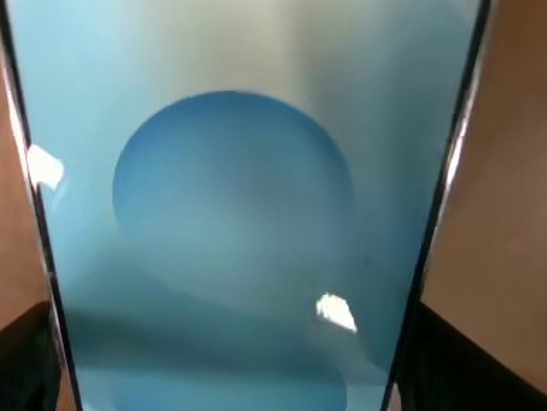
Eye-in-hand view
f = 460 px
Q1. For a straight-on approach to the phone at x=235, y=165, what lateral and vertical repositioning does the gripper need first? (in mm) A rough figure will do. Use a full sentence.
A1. To center the phone at x=235, y=165 on the tool axis, the gripper moves 1 mm to the right and 41 mm up.

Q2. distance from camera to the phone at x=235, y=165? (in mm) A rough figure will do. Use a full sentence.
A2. Seen from the camera, the phone at x=235, y=165 lies at a depth of 71 mm.

